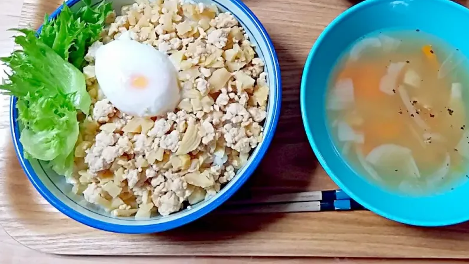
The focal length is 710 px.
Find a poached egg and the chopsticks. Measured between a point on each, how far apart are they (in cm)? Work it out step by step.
Poached egg: at (137, 78), depth ≈ 44.8 cm
Chopsticks: at (293, 203), depth ≈ 47.6 cm
Difference in the image plane ≈ 13.1 cm
Depth difference = 47.6 - 44.8 = 2.8 cm
Straight-line distance = √(difference in the image plane² + depth difference²) = √(13.1² + 2.8²) = 13.4 cm
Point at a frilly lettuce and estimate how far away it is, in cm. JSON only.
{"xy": [53, 82], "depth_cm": 45.1}
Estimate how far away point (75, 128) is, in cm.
44.6
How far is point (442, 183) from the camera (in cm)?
47.6
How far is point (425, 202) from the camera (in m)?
0.464
